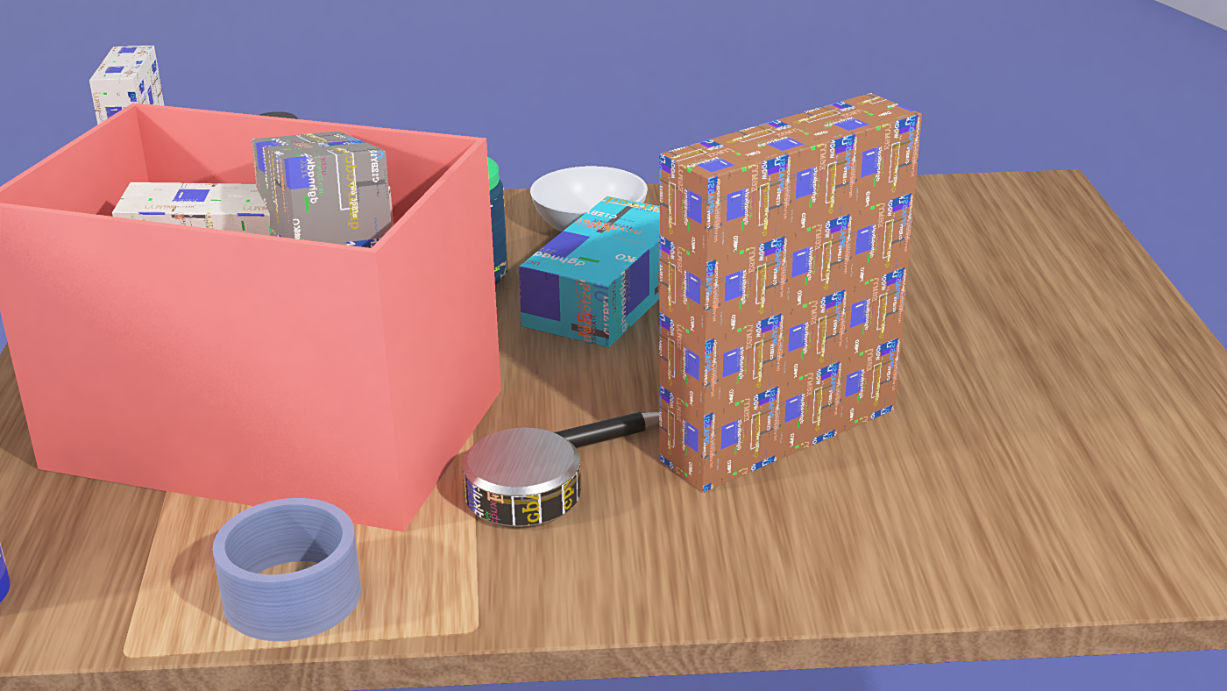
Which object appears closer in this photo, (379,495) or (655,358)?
(379,495)

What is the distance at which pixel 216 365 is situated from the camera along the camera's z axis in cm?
105.8

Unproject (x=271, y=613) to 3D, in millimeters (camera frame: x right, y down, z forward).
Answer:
(-218, 170, 972)

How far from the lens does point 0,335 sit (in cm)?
318.0

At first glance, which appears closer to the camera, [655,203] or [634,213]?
[634,213]

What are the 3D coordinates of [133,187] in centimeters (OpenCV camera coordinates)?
(-35.9, -11.8, 114.4)

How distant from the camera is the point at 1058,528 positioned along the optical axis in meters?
1.078

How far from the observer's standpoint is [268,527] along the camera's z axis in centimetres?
103.6

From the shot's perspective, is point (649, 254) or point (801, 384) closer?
point (801, 384)

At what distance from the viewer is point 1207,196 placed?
3.698m

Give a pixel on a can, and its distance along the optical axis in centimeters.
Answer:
(521, 477), 107.9 centimeters

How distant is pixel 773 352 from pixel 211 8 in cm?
443.8

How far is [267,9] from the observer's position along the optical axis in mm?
5118

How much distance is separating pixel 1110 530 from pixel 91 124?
3696 mm

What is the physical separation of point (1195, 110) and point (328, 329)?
369.7 cm

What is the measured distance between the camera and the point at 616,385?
125.6 cm

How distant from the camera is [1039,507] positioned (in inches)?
43.33

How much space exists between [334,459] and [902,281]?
0.442 meters
